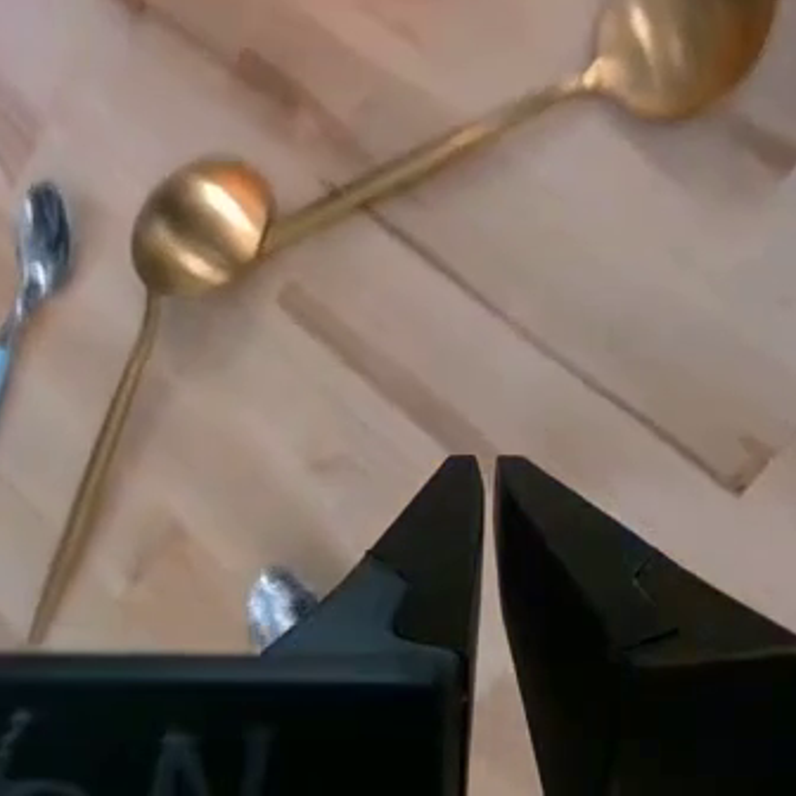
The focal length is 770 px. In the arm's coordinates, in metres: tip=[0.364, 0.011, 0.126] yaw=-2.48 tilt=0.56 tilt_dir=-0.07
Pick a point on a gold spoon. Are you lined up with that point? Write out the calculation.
Gold spoon: pixel (685, 15)
Where the gripper would land: (647, 429)
Error right in the image: about 0.014 m
Error up in the image: about 0.109 m
Image right, in the arm's axes = (cos(yaw), sin(yaw)) = (cos(-2.48), sin(-2.48)) = (-0.789, -0.614)
Image up, in the arm's axes = (-sin(yaw), cos(yaw)) = (0.614, -0.789)
Move = error right * image right + error up * image up = 0.014 * (-0.789, -0.614) + 0.109 * (0.614, -0.789) = (0.056, -0.095) m
Goal = tip + move = (0.364, 0.011) + (0.056, -0.095) = (0.420, -0.084) m
Distance to move = sqrt(0.056^2 + (-0.095)^2) = 0.110 m
Lined up (within 0.02 m)? 0.110 >= 0.02, so no
